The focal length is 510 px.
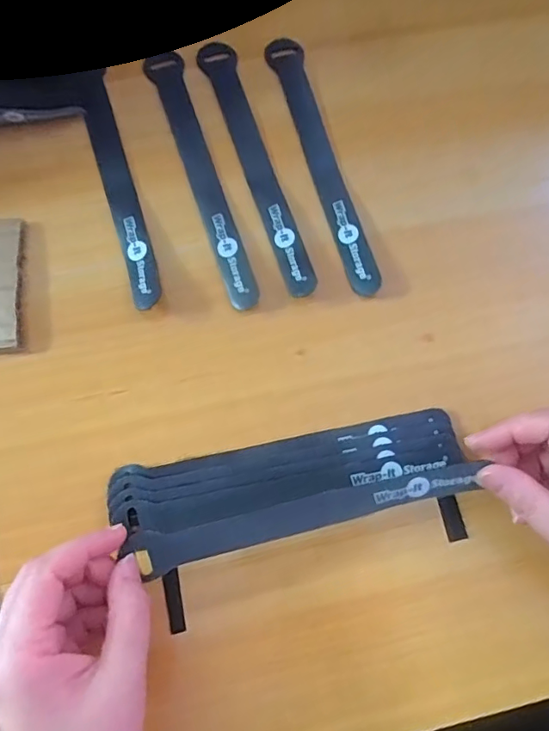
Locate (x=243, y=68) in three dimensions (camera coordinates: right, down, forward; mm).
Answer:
(-23, -221, 379)

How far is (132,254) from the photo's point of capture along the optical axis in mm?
328

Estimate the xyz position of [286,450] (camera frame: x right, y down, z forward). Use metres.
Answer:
(0.007, 0.050, 0.298)

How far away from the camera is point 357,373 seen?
12.39 inches

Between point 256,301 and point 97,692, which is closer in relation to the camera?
point 97,692

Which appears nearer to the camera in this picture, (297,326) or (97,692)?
(97,692)

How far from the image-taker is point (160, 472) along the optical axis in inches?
11.49

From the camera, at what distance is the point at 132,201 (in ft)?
1.12

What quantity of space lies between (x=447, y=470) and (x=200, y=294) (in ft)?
0.59

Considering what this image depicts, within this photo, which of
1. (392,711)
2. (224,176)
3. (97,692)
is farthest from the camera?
(224,176)

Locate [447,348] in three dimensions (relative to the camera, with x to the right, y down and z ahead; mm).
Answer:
(108, -11, 320)

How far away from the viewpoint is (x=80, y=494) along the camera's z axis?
11.34 inches

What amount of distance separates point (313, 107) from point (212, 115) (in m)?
0.07

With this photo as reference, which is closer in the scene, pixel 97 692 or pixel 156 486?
pixel 97 692

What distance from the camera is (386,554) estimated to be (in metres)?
0.29

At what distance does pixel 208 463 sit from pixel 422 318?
0.16 metres

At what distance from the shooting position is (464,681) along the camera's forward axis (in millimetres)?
282

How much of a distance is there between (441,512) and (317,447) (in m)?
0.08

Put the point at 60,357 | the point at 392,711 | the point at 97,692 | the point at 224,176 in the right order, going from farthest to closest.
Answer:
the point at 224,176
the point at 60,357
the point at 392,711
the point at 97,692

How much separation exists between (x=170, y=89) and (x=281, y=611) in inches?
14.04

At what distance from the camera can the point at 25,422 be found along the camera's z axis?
30.1 centimetres

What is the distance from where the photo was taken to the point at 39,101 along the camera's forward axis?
0.35 metres
